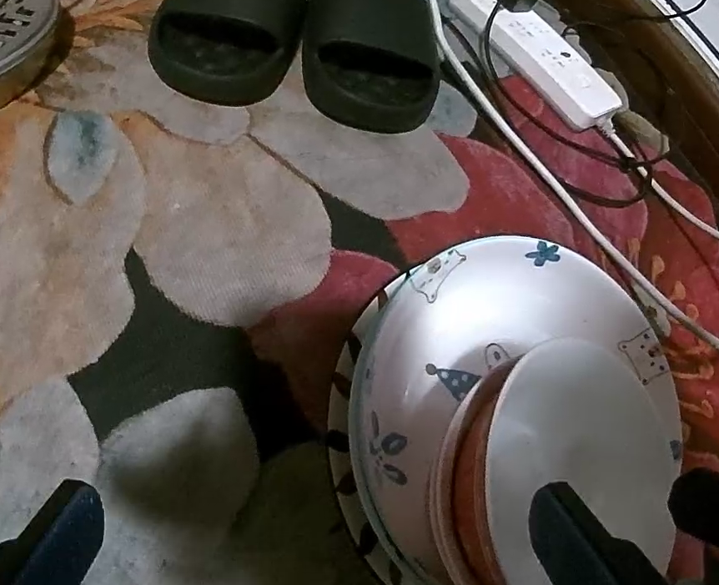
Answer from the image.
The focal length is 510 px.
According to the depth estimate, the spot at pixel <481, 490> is 14 centimetres from the camera.
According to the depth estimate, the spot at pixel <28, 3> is 25 centimetres from the camera.
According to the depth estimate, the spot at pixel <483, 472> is 15 centimetres from the camera.
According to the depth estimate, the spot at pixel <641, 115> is 50 centimetres from the camera.
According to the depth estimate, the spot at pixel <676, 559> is 27 centimetres from the camera.
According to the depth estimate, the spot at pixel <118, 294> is 23 centimetres from the camera.
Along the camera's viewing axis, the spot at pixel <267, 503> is 21 centimetres out.
